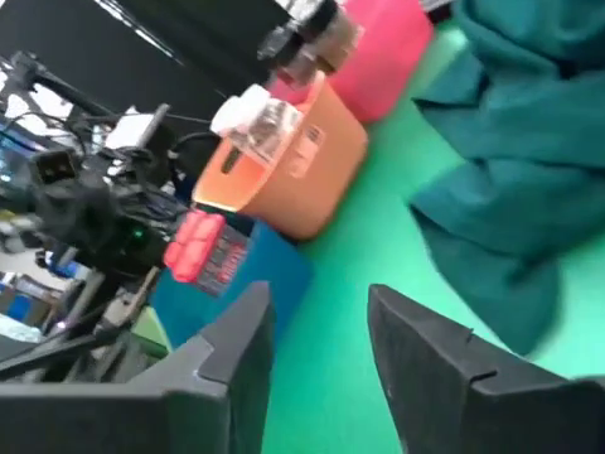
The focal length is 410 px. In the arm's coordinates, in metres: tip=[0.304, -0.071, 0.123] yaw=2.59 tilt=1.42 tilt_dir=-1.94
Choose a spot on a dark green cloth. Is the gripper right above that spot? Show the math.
Dark green cloth: at (552, 102)
Going straight down, the gripper lands at: (563, 448)
Error right in the image: about 0.086 m (measured parallel to the ground, though from here the point appears left of the landing spot)
Error up in the image: about 0.100 m
Image right, in the arm's axes = (cos(yaw), sin(yaw)) = (cos(2.59), sin(2.59)) = (-0.852, 0.524)
Image up, in the arm's axes = (-sin(yaw), cos(yaw)) = (-0.524, -0.852)
Move = error right * image right + error up * image up = 0.086 * (-0.852, 0.524) + 0.100 * (-0.524, -0.852) = (-0.126, -0.040) m
Goal = tip + move = (0.304, -0.071) + (-0.126, -0.040) = (0.178, -0.111) m
Length of the move = sqrt((-0.126)^2 + (-0.040)^2) = 0.132 m
Lined up (within 0.02 m)? 0.132 >= 0.02, so no
